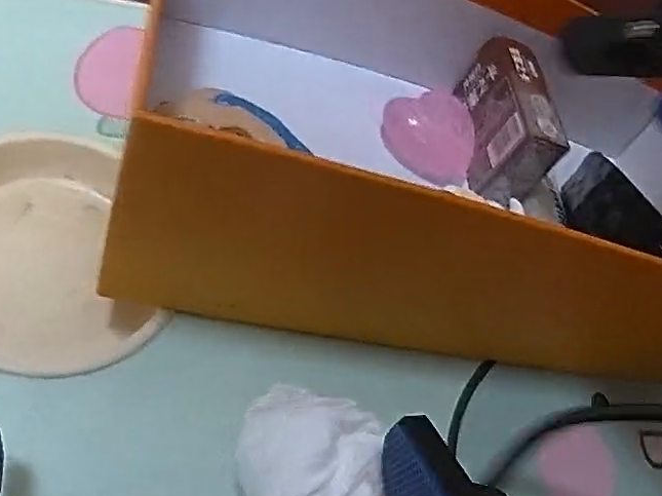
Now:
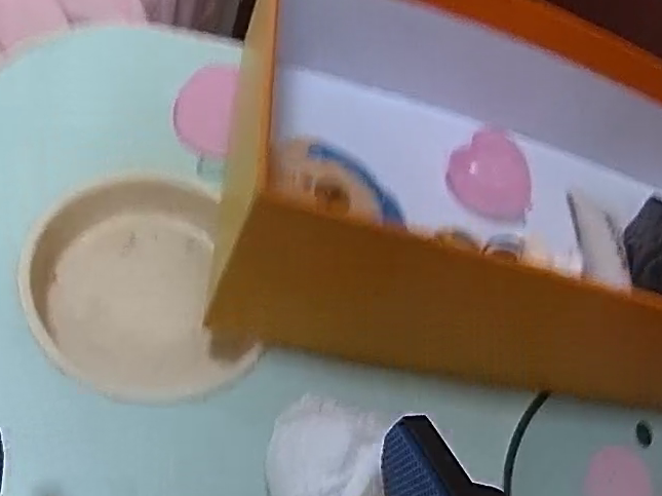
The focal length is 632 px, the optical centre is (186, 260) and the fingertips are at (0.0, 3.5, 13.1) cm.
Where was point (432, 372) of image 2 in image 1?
[359, 341]
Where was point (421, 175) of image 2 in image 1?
[344, 133]
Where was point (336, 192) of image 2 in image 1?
[237, 133]
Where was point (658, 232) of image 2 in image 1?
[600, 180]
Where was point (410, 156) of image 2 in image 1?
[331, 114]
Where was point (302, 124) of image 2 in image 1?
[210, 77]
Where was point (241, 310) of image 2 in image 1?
[137, 274]
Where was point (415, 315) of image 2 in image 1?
[330, 270]
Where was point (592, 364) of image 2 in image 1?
[540, 330]
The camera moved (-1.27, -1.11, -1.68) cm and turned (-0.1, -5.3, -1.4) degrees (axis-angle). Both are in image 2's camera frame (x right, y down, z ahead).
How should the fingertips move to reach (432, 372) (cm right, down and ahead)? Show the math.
Match in image 1: (359, 341)
Lens distortion: too large to triangulate
Estimated depth ≈ 18.2 cm
Right of the camera ≈ 7.6 cm
Down from the camera ≈ 3.4 cm
From the fingertips = (right, down, depth) − fingertips = (7.6, 3.4, 18.2) − (0.0, 3.5, 13.1) = (7.6, -0.1, 5.1) cm
Is that point where the fingertips would close? no
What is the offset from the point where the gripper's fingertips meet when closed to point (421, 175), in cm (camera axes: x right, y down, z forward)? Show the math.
Match in image 1: (344, 133)
Lens distortion: large, but it mostly cancels out here
Without the rotation = (344, 133) rotated by (0.1, 5.3, 1.4) degrees = (411, 133)
Parallax in y = 133 − 175 = -42 px
Pixels from centre = 133 − 260 = -127 px
Depth = (focal length × move down − pixels from centre × move ahead) / parallax = (632 × (-1.11) − (-127) × (-1.68)) / (-42) = (-701.52 − 213.36) / (-42) = -914.88 / (-42) = 21.8 cm
Right of the camera ≈ 8.6 cm
Down from the camera ≈ -3.1 cm
From the fingertips = (right, down, depth) − fingertips = (8.6, -3.1, 21.8) − (0.0, 3.5, 13.1) = (8.6, -6.6, 8.7) cm
Is that point where the fingertips would close? no
